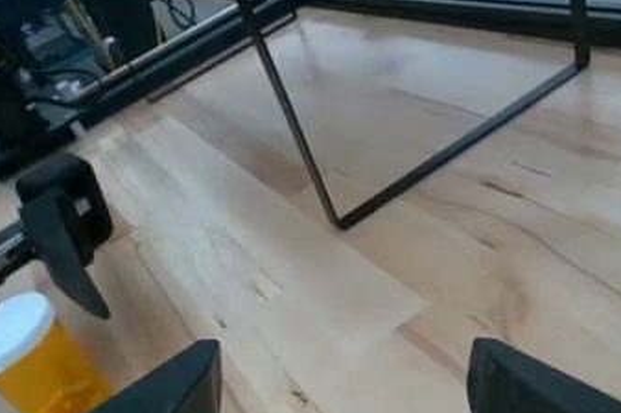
Taken left-right from the claw, the white cap at (x=13, y=325) is located 13.5 cm left.
The fingertips would come level with the white cap at (x=13, y=325) after a forward move of 14.2 cm.
